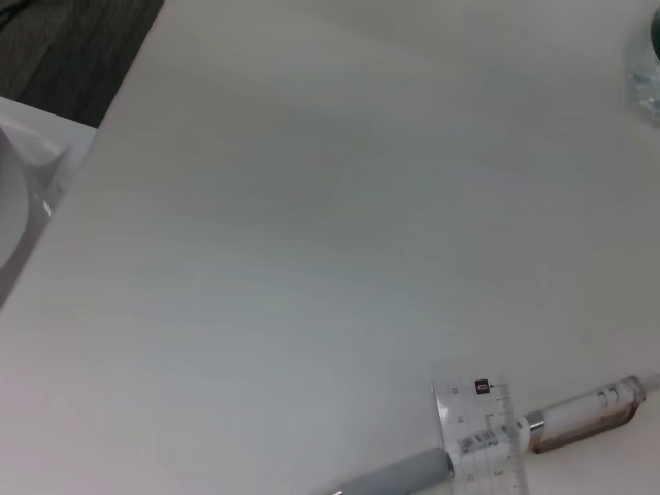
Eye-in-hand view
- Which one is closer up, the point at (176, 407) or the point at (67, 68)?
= point at (176, 407)
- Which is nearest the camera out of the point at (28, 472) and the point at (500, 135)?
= point at (28, 472)
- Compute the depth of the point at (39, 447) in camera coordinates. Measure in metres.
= 0.216
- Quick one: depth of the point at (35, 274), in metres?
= 0.237
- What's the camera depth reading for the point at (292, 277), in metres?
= 0.248
